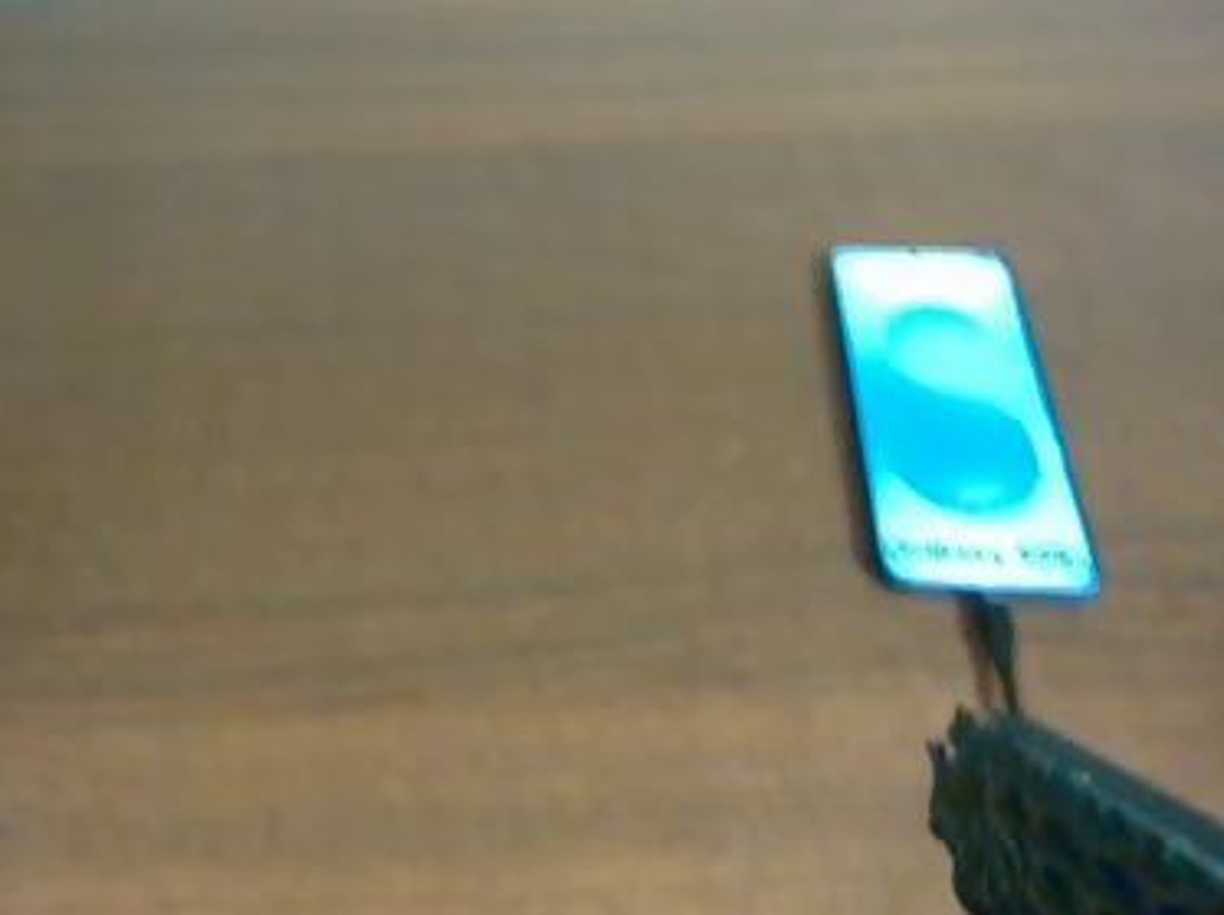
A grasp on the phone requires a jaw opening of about 8 cm.
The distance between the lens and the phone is 38 cm.
